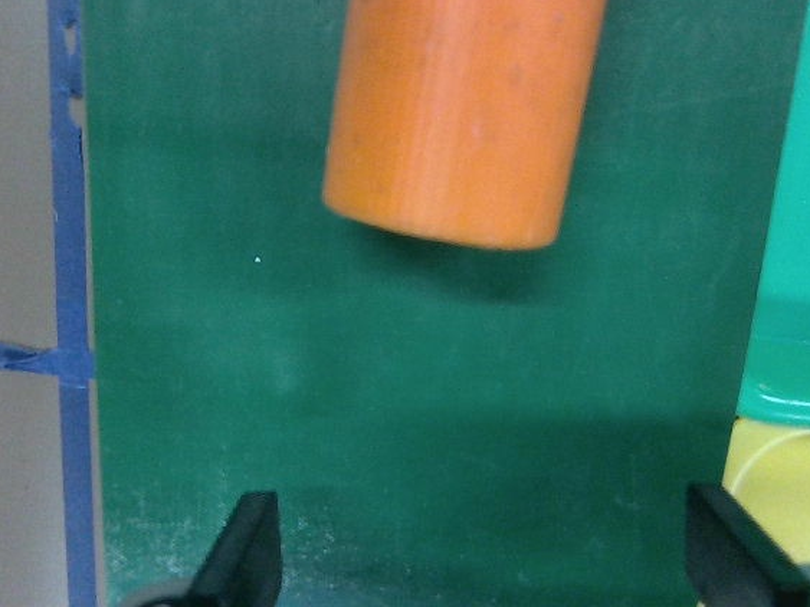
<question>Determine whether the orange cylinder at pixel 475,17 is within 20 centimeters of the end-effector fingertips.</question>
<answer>Yes.</answer>
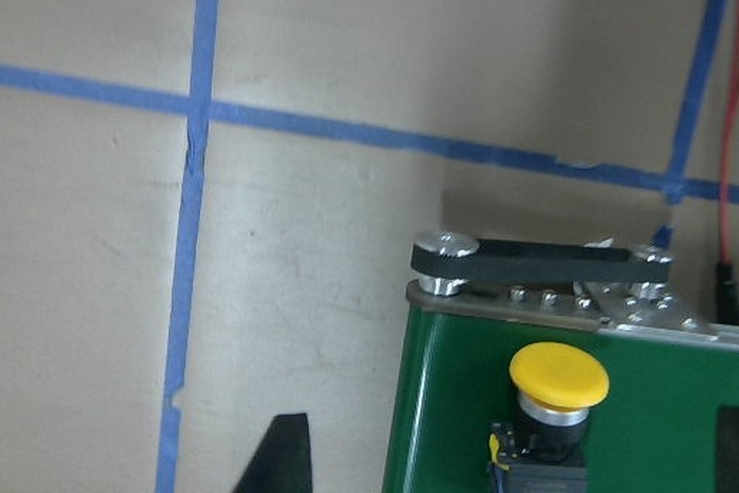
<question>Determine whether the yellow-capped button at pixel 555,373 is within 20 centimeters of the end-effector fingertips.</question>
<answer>Yes.</answer>
